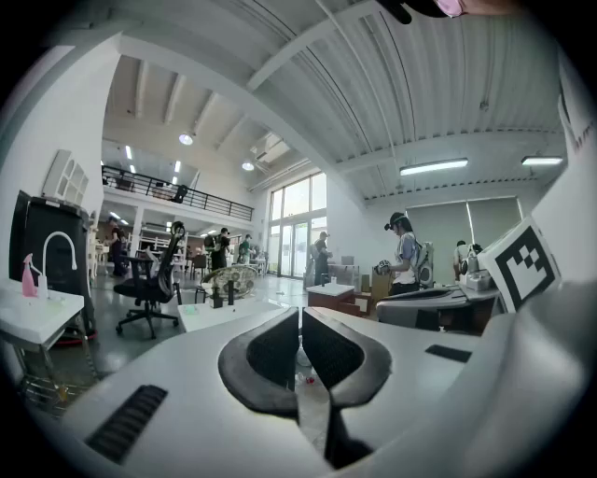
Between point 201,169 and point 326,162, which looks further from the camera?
point 201,169

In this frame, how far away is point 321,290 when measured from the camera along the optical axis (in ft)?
5.349

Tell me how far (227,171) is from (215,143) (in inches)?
53.02

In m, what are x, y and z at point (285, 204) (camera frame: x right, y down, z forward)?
(-0.586, -1.517, 6.213)

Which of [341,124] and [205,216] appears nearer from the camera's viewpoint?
[341,124]

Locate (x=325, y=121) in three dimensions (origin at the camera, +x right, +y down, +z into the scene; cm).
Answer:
(35.3, -158.0, 156.9)

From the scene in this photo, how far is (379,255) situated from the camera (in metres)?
3.411

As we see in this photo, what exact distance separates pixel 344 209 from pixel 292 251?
2.627 meters

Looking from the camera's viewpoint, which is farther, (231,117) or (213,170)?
(213,170)

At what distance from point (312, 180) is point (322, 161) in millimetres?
3719

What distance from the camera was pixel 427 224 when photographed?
2.923 meters

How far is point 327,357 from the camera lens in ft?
0.232

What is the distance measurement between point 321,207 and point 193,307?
489.4 cm

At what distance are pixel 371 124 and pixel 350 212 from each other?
8.927ft

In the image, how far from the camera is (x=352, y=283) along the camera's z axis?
339.9 centimetres

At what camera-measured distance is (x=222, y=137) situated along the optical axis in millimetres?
4638

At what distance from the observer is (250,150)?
5291mm

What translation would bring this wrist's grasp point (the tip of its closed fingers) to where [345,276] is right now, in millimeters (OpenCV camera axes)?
(1215, 950, 3418)

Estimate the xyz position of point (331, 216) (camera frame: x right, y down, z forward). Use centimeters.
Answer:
(105.5, -72.8, 445.5)

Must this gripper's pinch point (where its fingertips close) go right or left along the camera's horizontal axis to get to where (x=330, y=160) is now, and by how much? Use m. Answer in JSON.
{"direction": "right", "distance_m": 0.521}

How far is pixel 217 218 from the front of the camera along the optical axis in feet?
18.317

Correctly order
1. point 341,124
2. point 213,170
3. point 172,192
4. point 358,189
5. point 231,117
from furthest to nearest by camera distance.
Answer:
point 213,170 > point 172,192 > point 231,117 > point 358,189 > point 341,124

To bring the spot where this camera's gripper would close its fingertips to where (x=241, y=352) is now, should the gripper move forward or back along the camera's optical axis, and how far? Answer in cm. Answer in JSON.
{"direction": "back", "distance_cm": 5.9}

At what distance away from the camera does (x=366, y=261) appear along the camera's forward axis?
357.8 cm

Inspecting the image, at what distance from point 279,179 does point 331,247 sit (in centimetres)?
396.1

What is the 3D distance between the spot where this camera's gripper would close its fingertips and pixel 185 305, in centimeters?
97.8

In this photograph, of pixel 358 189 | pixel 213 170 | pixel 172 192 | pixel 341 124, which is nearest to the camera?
pixel 341 124
